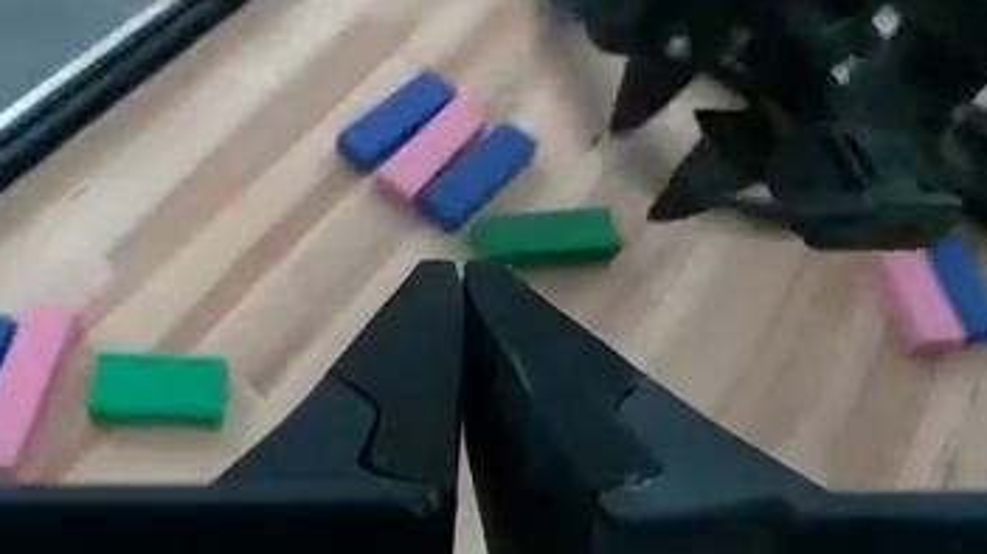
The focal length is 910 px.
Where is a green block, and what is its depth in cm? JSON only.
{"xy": [147, 389], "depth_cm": 41.2}
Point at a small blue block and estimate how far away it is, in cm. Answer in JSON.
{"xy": [372, 139], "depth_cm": 50.8}
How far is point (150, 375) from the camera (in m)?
0.415
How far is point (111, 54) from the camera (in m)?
0.533
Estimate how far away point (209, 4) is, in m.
0.565
